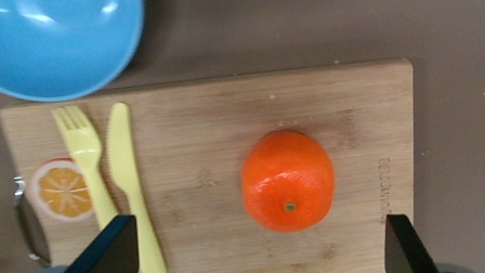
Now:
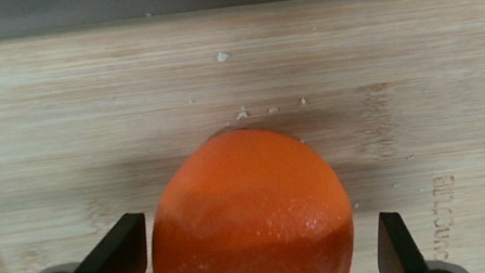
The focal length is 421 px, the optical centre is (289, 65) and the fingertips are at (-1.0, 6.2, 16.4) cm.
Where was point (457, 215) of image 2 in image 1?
[392, 180]
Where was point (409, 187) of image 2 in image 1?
[366, 164]
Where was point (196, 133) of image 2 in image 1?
[257, 133]
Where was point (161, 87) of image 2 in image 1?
[242, 110]
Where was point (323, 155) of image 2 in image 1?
[321, 145]
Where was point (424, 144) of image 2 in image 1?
[373, 141]
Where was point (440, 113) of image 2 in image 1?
[380, 125]
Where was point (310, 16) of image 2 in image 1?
[314, 77]
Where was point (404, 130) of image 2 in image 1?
[361, 133]
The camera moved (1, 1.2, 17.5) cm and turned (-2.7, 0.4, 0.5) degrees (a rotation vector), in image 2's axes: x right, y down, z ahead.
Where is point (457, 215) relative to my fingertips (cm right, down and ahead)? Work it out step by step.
Same point in image 1: (392, 180)
Lens distortion: small
With the camera's turn undone = (392, 180) rotated by (2.7, -0.4, -0.5) degrees = (389, 158)
Parallax in x = 389 - 457 = -68 px
Pixels from centre = 389 - 289 = 100 px
Depth = (focal length × move right - pixels from centre × move ahead) / parallax = (421 × 1 - 100 × 17.5) / (-68) = (421 - 1750) / (-68) = -1329 / (-68) = 19.5 cm
Right of the camera = (x - centre x) × depth / focal length = (457 - 289) × 19.5 / 421 = 7.8 cm
Down from the camera = (y - centre y) × depth / focal length = (215 - 65) × 19.5 / 421 = 6.9 cm
Offset = (right, down, depth) - fingertips = (7.8, 6.9, 19.5) - (-1.0, 6.2, 16.4) = (8.8, 0.7, 3.1) cm
Would closing now pinch that exact spot? no
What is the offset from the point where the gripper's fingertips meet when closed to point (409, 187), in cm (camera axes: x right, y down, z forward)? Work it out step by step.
Same point in image 1: (366, 164)
Lens distortion: small
With the camera's turn undone = (366, 164) rotated by (2.7, -0.4, -0.5) degrees = (363, 143)
Parallax in x = 363 - 409 = -46 px
Pixels from centre = 363 - 289 = 74 px
Depth = (focal length × move right - pixels from centre × move ahead) / parallax = (421 × 1 - 74 × 17.5) / (-46) = (421 - 1295) / (-46) = -874 / (-46) = 19.0 cm
Right of the camera = (x - centre x) × depth / focal length = (409 - 289) × 19.0 / 421 = 5.4 cm
Down from the camera = (y - centre y) × depth / focal length = (187 - 65) × 19.0 / 421 = 5.5 cm
Offset = (right, down, depth) - fingertips = (5.4, 5.5, 19.0) - (-1.0, 6.2, 16.4) = (6.4, -0.7, 2.6) cm
Would closing now pinch that exact spot? no
